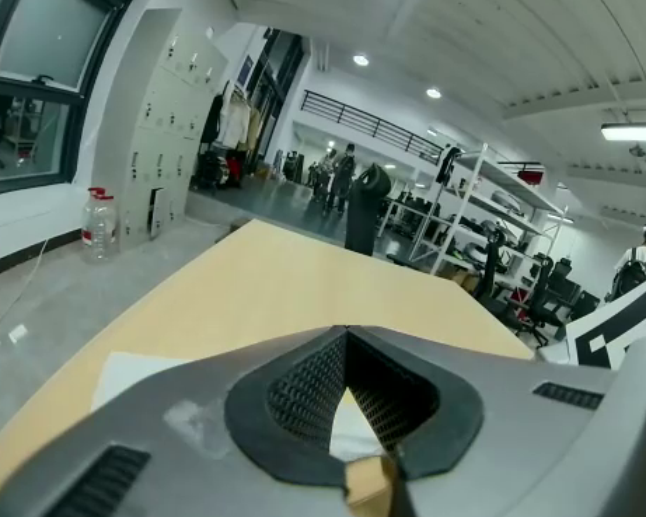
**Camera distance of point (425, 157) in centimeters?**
431 cm

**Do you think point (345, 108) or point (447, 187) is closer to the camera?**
Point (447, 187)

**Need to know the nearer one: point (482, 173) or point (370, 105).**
Point (482, 173)

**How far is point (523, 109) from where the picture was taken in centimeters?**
154 cm

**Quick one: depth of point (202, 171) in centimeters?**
256 cm

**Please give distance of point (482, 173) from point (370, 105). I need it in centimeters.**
321 cm

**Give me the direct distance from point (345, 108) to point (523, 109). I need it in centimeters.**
362 cm

